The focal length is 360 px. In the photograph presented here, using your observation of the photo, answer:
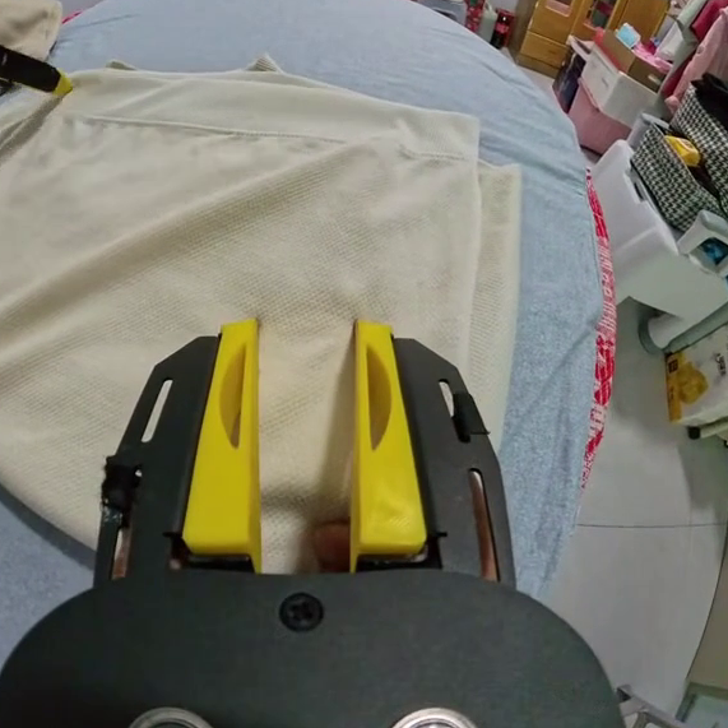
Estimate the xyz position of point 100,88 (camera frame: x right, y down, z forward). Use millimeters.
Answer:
(-261, -285, 227)

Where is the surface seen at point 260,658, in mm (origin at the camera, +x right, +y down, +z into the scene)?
(-13, 43, 40)

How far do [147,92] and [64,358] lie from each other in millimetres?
275

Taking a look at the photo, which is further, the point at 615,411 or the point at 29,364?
the point at 615,411

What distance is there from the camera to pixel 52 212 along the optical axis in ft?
0.56

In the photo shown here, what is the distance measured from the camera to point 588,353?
0.20 meters

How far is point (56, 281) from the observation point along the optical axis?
6.04 inches

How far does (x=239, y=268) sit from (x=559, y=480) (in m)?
0.21

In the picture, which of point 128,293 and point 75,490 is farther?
point 128,293

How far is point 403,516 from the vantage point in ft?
0.23

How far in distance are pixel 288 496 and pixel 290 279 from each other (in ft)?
0.35

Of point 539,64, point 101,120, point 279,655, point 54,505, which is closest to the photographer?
point 279,655

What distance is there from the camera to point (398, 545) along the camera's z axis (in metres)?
0.07

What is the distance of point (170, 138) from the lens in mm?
215

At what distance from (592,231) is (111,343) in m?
0.34

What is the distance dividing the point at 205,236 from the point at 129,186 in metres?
0.09

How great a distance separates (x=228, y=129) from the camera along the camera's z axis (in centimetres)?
23.0

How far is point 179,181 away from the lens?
20.4 centimetres

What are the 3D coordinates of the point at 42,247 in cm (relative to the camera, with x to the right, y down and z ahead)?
(-20.7, -7.4, 16.1)

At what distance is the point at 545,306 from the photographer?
0.21m

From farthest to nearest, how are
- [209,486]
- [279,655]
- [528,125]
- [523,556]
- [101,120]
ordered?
[528,125], [101,120], [523,556], [209,486], [279,655]

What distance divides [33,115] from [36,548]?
1.389ft
